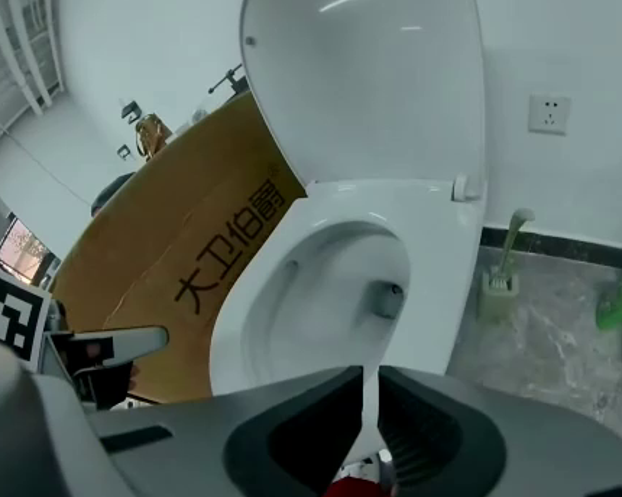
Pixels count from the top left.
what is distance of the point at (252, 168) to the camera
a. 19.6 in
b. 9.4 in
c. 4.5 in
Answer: a. 19.6 in
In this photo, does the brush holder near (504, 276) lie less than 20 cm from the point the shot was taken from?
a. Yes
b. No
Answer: b. No
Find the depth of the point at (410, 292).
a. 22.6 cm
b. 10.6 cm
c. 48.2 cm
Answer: a. 22.6 cm
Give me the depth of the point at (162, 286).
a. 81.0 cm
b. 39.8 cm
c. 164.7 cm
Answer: b. 39.8 cm
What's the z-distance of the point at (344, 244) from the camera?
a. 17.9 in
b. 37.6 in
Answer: a. 17.9 in
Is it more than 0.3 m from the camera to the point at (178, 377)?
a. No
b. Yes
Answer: b. Yes
